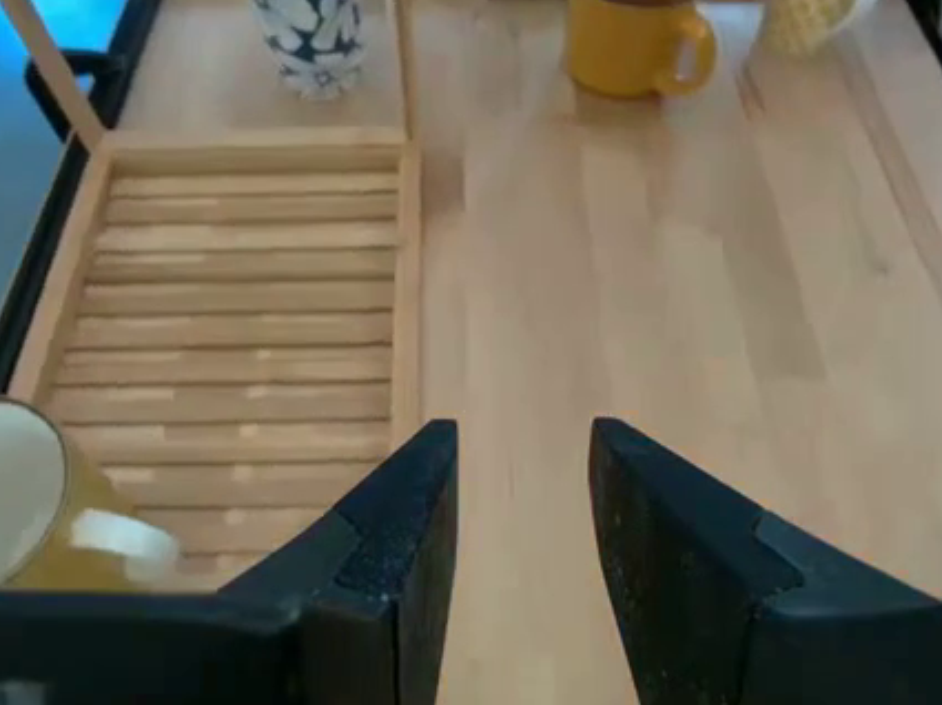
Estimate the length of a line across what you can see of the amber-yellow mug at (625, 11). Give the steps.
Actual size ≈ 10.1 cm
Edges: (568, 11), (699, 11)
Apparent size = 699 - 568 = 131 px
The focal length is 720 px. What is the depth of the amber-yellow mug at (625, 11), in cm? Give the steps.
Depth = focal length · actual size / apparent size = 720 · 10.1 / 131 = 55.5 cm
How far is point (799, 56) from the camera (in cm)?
64.5
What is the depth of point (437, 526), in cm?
7.8
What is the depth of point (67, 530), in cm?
30.8
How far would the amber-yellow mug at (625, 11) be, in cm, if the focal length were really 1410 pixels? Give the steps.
Depth = focal length · actual size / apparent size = 1410 · 10.1 / 131 = 108.7 cm
